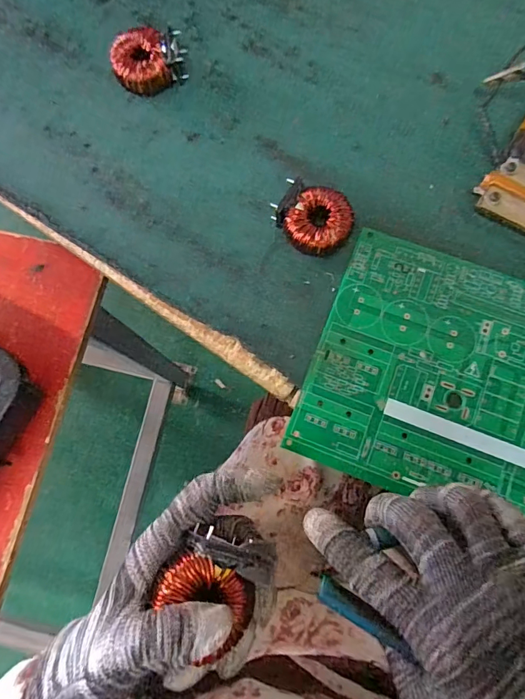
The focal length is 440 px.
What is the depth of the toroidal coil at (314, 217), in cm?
34.1
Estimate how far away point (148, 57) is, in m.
0.363
